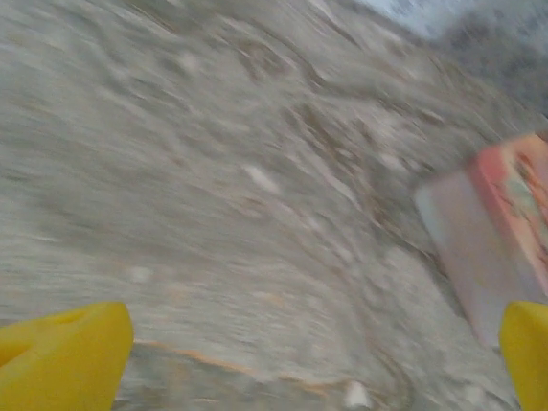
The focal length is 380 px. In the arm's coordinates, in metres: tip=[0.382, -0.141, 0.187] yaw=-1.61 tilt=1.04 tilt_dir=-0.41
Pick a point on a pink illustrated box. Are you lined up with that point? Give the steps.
Pink illustrated box: at (535, 229)
Spot straight below the gripper: (163, 354)
Offset right in the picture ≈ 0.276 m
Offset up in the picture ≈ 0.105 m
Picture right, in the arm's axes = (cos(yaw), sin(yaw)) = (cos(-1.61), sin(-1.61)) = (-0.039, -0.999)
Picture up, in the arm's axes = (-sin(yaw), cos(yaw)) = (0.999, -0.039)
Move = offset right * picture right + offset up * picture up = 0.276 * (-0.039, -0.999) + 0.105 * (0.999, -0.039) = (0.094, -0.280) m
Goal = tip + move = (0.382, -0.141) + (0.094, -0.280) = (0.476, -0.421) m
Length of the move = sqrt(0.094^2 + (-0.280)^2) = 0.295 m
Lined up (within 0.02 m)? 0.295 >= 0.02, so no
